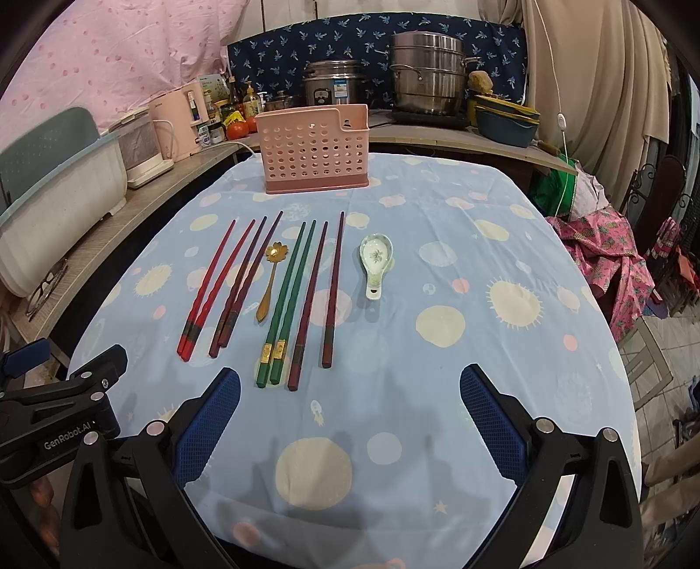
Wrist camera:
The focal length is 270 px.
(1) Is the distance from the camera to the pink holder seen at (313, 151) smaller than the distance from the camera to the spot at (449, 252)? Yes or no?
Solution: no
(2) Is the distance from the camera to the spot at (350, 317) smaller than the distance from the camera to the table seen at (481, 228)? Yes or no?
Solution: yes
(3) Is the distance from the camera to the spot at (476, 510) smaller than the distance from the camera to the spot at (192, 137)? Yes or no?
Solution: yes
(4) Is the distance from the camera to the spot at (551, 131) smaller than the distance from the camera to the spot at (400, 352)? Yes or no?
Solution: no
(5) how far apart the spot at (449, 252) and the pink holder seen at (313, 151)
Solution: 272 mm
